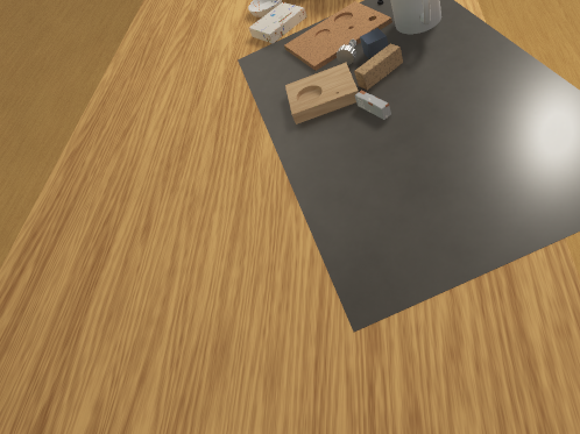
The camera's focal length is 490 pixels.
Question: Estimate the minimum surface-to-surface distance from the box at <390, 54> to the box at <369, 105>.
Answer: 2.3 centimeters.

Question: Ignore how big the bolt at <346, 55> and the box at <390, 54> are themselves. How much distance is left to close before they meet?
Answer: 4.4 centimeters.

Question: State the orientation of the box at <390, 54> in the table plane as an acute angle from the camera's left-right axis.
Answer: 36 degrees.

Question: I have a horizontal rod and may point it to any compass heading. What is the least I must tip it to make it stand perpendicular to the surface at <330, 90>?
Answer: 90 degrees.

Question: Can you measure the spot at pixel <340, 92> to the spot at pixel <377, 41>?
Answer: 10.6 centimeters.

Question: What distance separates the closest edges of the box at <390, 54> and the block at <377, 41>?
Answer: 1.8 centimeters.

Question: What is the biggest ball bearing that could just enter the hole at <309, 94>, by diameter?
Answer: 3.9 centimeters.

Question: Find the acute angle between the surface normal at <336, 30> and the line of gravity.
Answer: 1 degree.

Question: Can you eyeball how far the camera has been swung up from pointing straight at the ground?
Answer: 44 degrees.

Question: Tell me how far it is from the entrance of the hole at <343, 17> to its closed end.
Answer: 0.5 centimeters.

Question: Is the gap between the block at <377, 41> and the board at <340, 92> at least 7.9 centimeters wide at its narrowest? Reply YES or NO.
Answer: NO.

